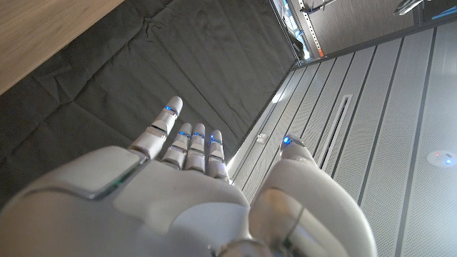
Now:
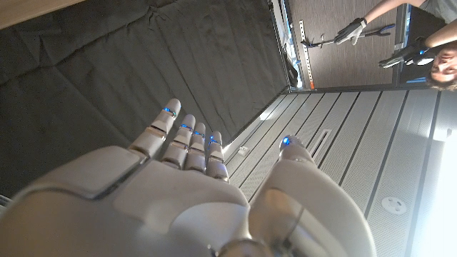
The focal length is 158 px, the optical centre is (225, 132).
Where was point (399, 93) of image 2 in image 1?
[425, 33]
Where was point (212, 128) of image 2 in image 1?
[228, 123]
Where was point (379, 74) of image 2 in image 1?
[397, 19]
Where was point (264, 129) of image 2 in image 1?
[278, 112]
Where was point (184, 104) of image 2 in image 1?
[195, 105]
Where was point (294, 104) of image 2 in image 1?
[305, 78]
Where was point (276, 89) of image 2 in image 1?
[285, 67]
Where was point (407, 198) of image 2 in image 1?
[455, 149]
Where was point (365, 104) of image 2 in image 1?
[386, 57]
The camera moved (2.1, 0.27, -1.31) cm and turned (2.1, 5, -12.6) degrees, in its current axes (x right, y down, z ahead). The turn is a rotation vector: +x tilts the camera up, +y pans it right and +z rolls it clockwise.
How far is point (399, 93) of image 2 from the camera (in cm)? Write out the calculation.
Match in image 1: (425, 33)
Lens distortion: small, but non-square pixels can throw off triangulation
Estimated depth: about 169.0 cm
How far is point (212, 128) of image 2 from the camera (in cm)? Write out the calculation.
Match in image 1: (228, 123)
Lens distortion: small
With the camera's turn undone = (228, 123) rotated by (-2.1, -5, 12.6) degrees = (216, 128)
Disparity in x = 216 - 212 = 4 px, too small to triangulate
Estimated depth: about 100.2 cm
